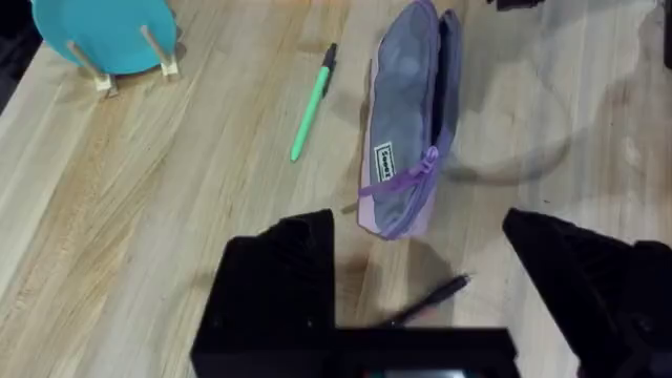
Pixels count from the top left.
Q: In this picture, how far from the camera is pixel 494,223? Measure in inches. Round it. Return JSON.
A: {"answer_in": 16}
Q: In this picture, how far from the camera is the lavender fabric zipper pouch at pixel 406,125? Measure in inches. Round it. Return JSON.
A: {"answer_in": 13}
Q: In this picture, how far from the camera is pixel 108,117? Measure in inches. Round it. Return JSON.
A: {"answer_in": 16}
